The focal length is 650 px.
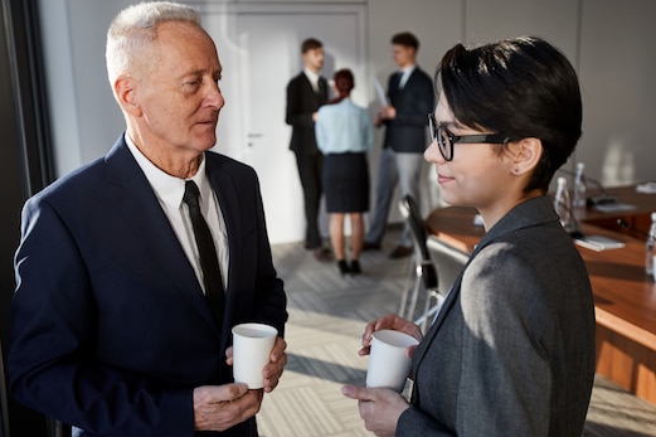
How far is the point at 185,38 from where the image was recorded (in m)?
1.48

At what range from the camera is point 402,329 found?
1.59 meters

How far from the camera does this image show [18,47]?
3.56 meters

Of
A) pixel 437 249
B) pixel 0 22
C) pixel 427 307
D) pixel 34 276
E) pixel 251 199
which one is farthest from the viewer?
pixel 427 307

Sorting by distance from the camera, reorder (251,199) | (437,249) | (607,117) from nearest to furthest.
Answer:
(251,199) → (437,249) → (607,117)

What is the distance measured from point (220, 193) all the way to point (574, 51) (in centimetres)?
706

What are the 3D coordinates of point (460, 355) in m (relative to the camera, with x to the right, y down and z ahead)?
(0.23, 0.24, 1.13)

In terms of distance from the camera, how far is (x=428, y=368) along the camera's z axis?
121cm

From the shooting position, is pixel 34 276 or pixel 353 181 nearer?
pixel 34 276

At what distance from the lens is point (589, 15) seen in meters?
7.62

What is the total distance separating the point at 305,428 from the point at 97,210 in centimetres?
224

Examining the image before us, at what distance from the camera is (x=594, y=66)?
7800 millimetres

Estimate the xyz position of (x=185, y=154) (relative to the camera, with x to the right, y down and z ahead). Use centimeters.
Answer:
(-34, -16, 158)

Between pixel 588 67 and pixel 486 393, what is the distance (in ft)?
25.1

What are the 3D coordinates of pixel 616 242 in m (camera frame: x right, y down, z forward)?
(1.65, 0.14, 3.68)

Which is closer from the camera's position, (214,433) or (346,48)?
(214,433)

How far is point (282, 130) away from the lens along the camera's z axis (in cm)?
663

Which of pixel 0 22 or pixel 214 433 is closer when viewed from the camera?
pixel 214 433

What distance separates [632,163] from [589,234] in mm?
4995

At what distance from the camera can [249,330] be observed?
1482 mm

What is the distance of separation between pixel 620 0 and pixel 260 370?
7.85m

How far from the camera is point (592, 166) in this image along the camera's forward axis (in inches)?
314

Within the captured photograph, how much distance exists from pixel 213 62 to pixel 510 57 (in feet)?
2.43
